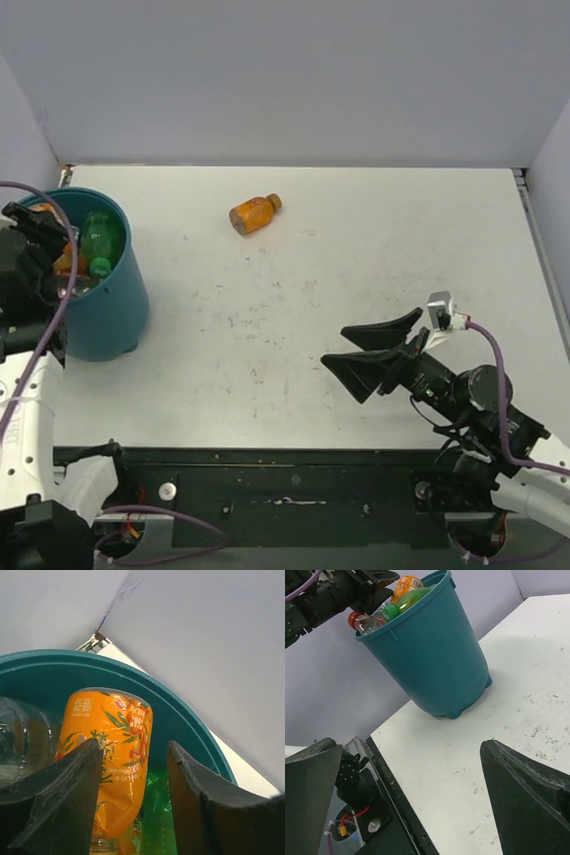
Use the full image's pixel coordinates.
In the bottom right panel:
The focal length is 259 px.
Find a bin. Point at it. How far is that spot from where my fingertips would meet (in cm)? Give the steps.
Where the fingertips would meet: at (409, 743), depth ≈ 14.9 cm
Bin: at (438, 659), depth ≈ 51.3 cm
Forward = object depth - fingertip depth = 51.3 - 14.9 = 36.4 cm
Right of the fingertips ≈ 5.0 cm
Down from the fingertips ≈ -12.3 cm
Straight-line distance = √(forward² + right² + down²) = √(36.4² + 5.0² + (-12.3)²) = 38.7 cm
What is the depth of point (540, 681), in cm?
54.2
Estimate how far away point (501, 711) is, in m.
0.544
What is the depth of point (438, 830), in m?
0.423
